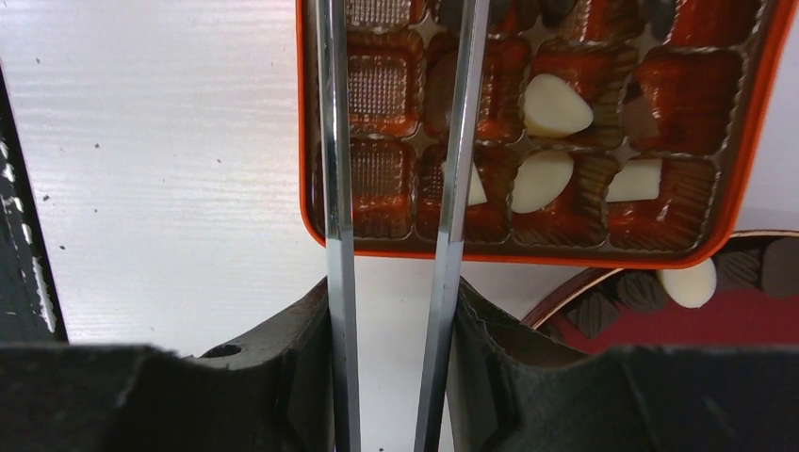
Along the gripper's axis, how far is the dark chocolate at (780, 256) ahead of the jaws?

4.2 cm

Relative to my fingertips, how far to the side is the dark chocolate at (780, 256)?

20.5 cm right

